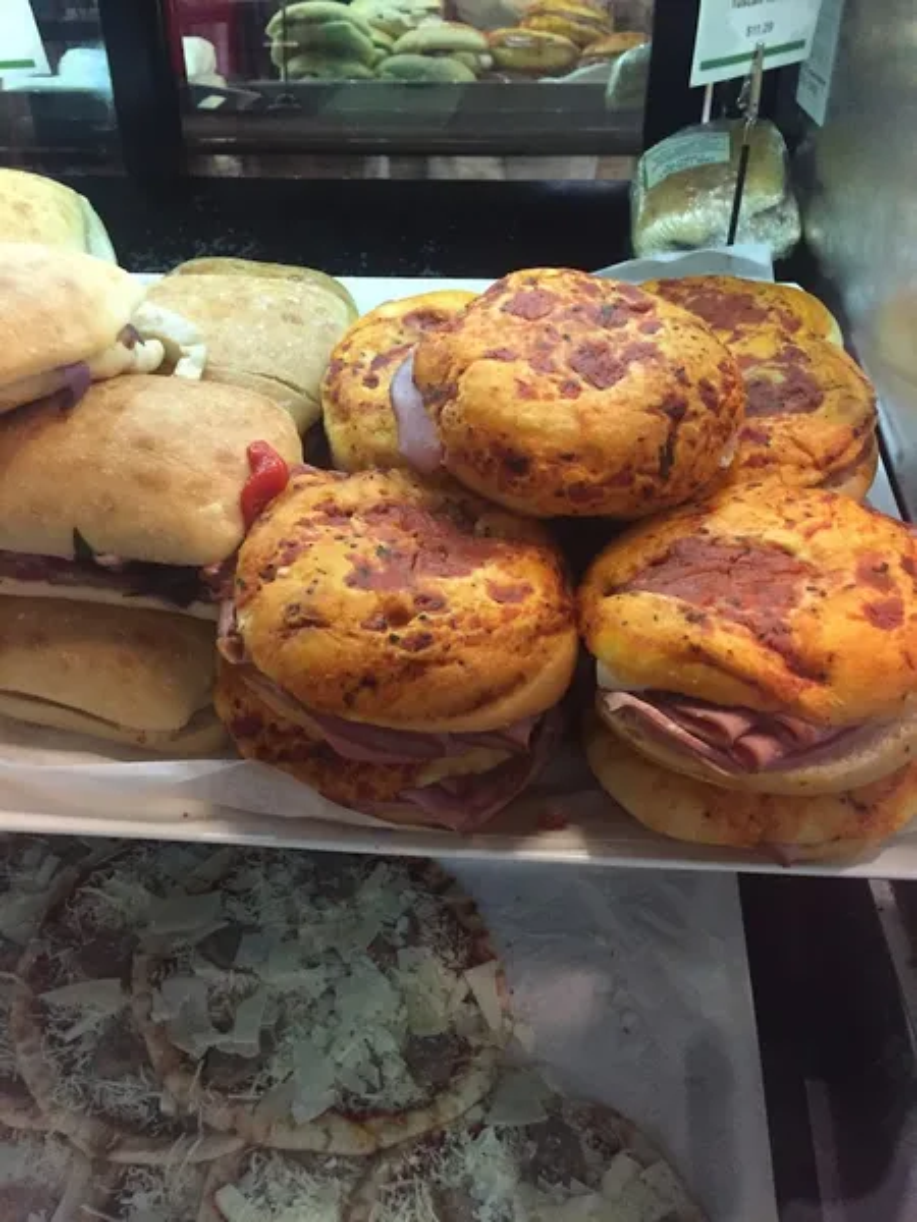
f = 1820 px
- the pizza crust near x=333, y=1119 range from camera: 1.017 m.
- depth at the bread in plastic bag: 1.300 m.
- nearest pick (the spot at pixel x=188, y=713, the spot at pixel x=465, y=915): The spot at pixel x=188, y=713.
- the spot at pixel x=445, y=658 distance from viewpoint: 0.846 m.
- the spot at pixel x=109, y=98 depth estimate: 1.336 m.
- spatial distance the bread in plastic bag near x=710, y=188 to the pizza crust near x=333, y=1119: 0.698 m.
